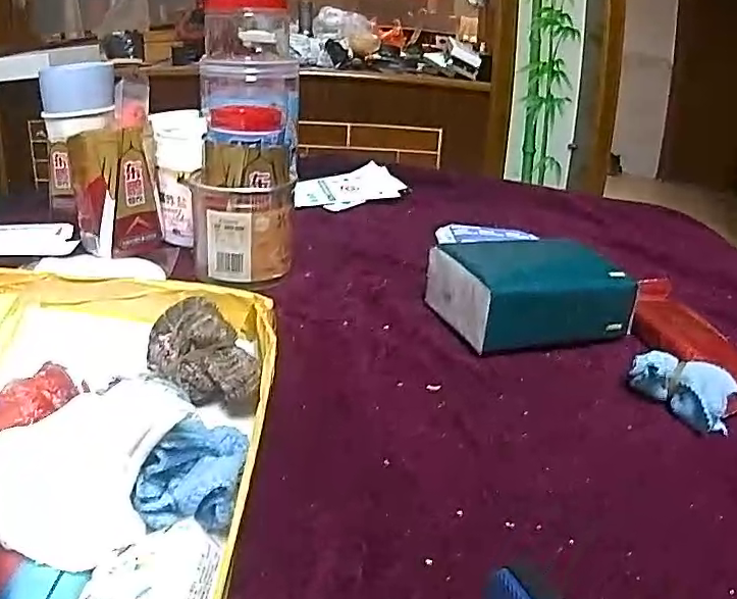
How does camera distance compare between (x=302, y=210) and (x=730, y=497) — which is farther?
(x=302, y=210)

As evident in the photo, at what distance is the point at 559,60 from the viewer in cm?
140.5

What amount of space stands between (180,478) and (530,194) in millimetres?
671

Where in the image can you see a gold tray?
[248,482]

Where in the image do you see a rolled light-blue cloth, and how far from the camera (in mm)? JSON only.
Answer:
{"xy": [680, 387], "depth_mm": 385}

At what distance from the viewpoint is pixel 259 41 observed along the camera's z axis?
575mm

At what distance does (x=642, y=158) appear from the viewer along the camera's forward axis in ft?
14.974

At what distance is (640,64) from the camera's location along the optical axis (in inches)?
167.26

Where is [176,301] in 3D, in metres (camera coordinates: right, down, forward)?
(-0.120, 0.000, 0.382)

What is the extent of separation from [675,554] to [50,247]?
520mm

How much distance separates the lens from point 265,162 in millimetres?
453

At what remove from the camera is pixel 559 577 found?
258 millimetres

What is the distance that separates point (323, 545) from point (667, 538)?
182 millimetres

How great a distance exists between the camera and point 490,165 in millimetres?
1387

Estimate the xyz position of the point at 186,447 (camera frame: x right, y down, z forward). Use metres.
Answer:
(-0.073, 0.060, 0.240)

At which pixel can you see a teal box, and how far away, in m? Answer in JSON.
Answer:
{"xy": [529, 295], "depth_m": 0.415}

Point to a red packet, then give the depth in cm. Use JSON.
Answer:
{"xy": [705, 339], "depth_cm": 45.6}

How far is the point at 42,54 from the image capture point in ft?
4.047

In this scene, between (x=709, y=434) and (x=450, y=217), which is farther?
(x=450, y=217)

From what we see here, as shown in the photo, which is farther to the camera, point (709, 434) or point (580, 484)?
point (709, 434)
